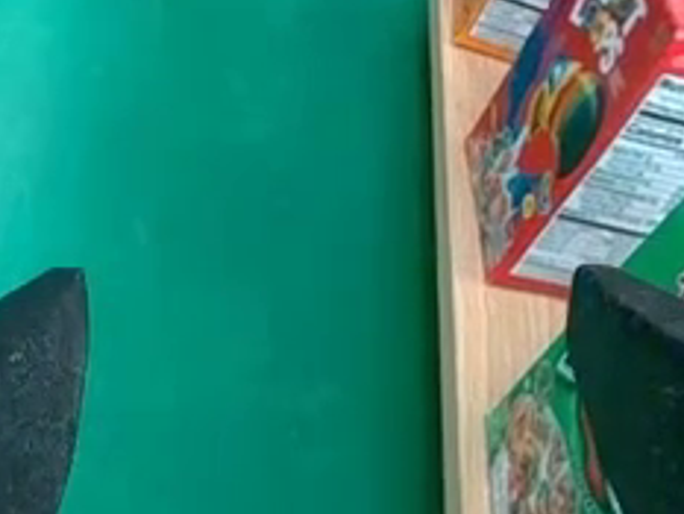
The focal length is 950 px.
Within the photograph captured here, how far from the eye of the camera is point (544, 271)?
0.342 meters

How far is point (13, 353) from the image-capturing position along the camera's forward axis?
8.0 centimetres

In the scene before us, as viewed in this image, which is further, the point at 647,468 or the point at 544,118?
the point at 544,118

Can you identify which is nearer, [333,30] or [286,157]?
[286,157]

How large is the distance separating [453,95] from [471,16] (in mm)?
40

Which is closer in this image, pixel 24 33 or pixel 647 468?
pixel 647 468

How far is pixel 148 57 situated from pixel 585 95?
20.4 cm

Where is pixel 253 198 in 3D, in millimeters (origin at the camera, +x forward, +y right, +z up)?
(393, -37, 25)

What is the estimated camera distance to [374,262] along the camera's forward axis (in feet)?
1.300

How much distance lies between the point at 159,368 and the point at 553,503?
140 millimetres

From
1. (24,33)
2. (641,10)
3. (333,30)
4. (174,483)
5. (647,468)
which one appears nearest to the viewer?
(647,468)

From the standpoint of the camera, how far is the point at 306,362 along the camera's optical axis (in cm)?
35.6

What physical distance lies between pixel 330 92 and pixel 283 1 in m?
0.066

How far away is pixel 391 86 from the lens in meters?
0.469

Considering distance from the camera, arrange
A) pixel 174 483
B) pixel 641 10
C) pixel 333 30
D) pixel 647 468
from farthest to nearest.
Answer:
pixel 333 30 → pixel 174 483 → pixel 641 10 → pixel 647 468

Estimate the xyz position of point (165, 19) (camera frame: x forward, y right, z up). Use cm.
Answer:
(43.9, -8.4, 11.3)

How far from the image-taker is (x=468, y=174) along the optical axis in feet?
1.252

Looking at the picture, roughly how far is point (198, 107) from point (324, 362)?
13.1cm

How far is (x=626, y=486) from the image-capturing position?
99 millimetres

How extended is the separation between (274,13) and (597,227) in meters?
0.222

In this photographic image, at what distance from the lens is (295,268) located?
0.379m

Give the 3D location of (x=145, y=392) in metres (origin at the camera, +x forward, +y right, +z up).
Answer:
(0.325, -0.067, -0.045)

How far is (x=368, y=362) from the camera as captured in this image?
1.200ft
